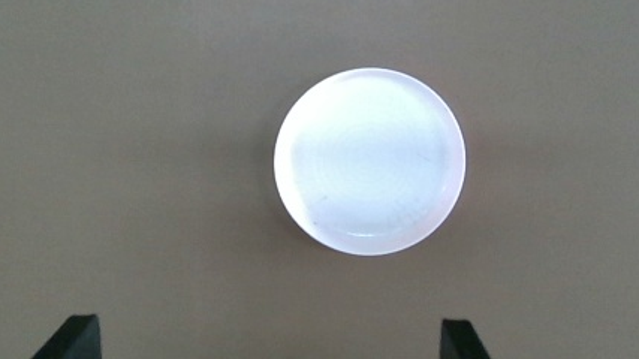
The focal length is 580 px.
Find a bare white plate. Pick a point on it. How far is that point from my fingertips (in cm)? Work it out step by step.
Where the fingertips would meet: pixel (275, 332), depth ≈ 16.4 cm
Bare white plate: pixel (371, 150), depth ≈ 57.4 cm
Forward = object depth − fingertip depth = 57.4 − 16.4 = 41.0 cm
Right of the fingertips ≈ 6.8 cm
Down from the fingertips ≈ -3.2 cm
Straight-line distance = √(forward² + right² + down²) = √(41.0² + 6.8² + (-3.2)²) = 41.7 cm
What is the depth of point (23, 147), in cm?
58.5
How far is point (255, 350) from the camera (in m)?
0.609
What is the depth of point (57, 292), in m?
0.604
